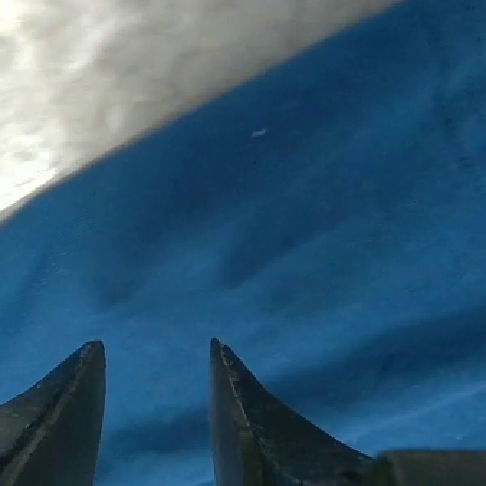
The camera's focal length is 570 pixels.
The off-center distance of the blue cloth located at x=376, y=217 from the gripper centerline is 60 mm right.
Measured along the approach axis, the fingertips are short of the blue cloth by 32 mm.
